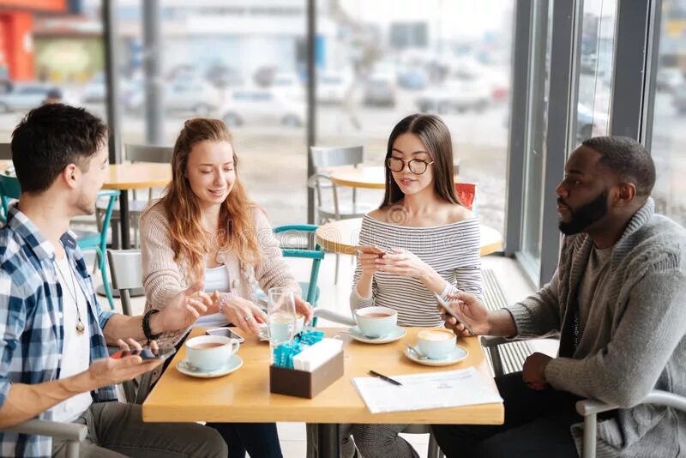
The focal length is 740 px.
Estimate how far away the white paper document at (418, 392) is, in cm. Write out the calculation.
Edges: (359, 395), (494, 383)
Actual span across the line of sight ≈ 30.4 cm
Apparent span = √((494 − 359)² + (395 − 383)²) = 136 px
Depth = focal length × actual span / apparent span = 740 × 30.4 / 136 = 165.4 cm
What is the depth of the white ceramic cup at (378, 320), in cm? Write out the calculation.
Edges: (355, 318), (397, 318)
Actual span across the line of sight ≈ 11.4 cm
Apparent span = 397 − 355 = 42 px
Depth = focal length × actual span / apparent span = 740 × 11.4 / 42 = 200.9 cm
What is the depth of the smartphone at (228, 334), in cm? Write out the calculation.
Edges: (206, 330), (244, 340)
Actual span across the line of sight ≈ 11.1 cm
Apparent span = √((244 − 206)² + (340 − 330)²) = 39 px
Depth = focal length × actual span / apparent span = 740 × 11.1 / 39 = 210.6 cm
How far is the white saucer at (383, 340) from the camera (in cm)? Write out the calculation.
Edges: (347, 333), (406, 333)
Actual span across the line of sight ≈ 15.8 cm
Apparent span = 406 − 347 = 59 px
Depth = focal length × actual span / apparent span = 740 × 15.8 / 59 = 198.2 cm
